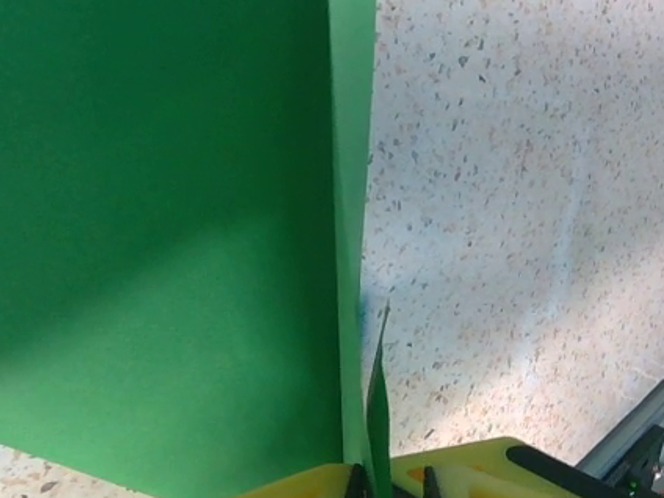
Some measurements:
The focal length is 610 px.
Please report the distance between the lens and the spot at pixel (x=43, y=74).
Answer: Depth: 4.0 in.
Pick the farther one: the spot at pixel (x=490, y=130) or the spot at pixel (x=298, y=296).
Answer: My answer is the spot at pixel (x=490, y=130).
How far is the spot at pixel (x=288, y=334) from where the picture was taken?
Answer: It's 5.9 in away.
What's the spatial distance between the spot at pixel (x=226, y=389) and the spot at pixel (x=490, y=130)?
Answer: Just about 4.7 in.
